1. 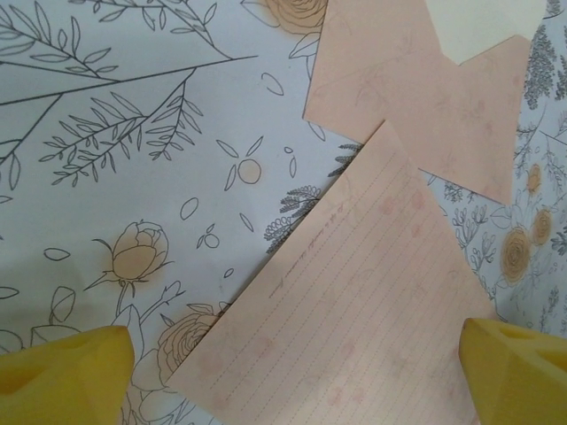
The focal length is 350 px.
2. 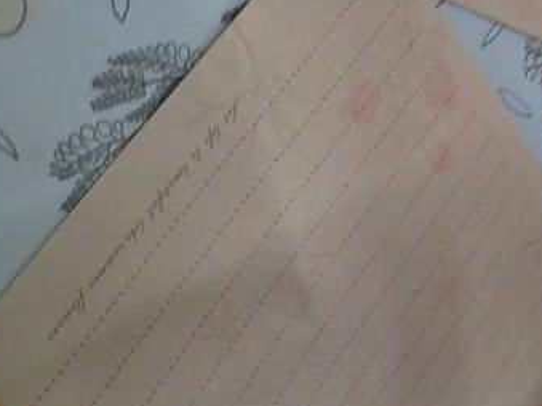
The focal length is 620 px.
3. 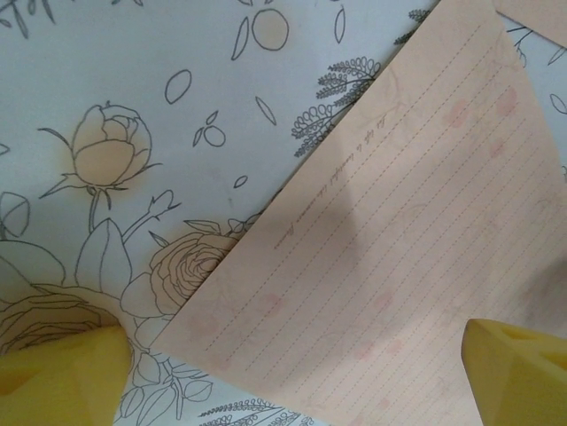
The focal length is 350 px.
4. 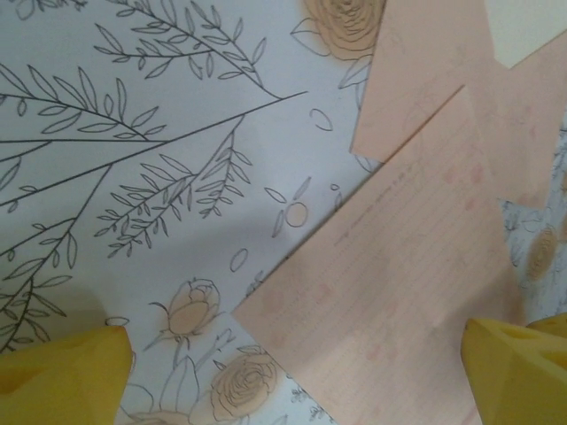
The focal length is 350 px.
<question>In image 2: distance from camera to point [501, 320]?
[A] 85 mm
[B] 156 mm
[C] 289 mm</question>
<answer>B</answer>
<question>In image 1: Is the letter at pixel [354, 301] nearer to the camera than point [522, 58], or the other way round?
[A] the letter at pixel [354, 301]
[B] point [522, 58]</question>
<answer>A</answer>
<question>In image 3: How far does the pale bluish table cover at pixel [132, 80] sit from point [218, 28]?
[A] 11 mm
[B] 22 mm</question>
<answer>B</answer>
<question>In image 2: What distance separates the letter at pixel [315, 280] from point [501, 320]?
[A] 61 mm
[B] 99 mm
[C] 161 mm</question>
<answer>A</answer>
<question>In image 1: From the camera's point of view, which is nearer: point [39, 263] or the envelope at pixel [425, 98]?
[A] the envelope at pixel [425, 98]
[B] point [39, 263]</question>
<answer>B</answer>
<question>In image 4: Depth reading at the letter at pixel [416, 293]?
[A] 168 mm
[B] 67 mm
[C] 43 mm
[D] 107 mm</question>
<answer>A</answer>
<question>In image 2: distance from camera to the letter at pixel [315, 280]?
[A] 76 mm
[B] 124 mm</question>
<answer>B</answer>
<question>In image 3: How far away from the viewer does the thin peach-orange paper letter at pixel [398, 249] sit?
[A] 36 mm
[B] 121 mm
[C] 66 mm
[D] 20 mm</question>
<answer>B</answer>
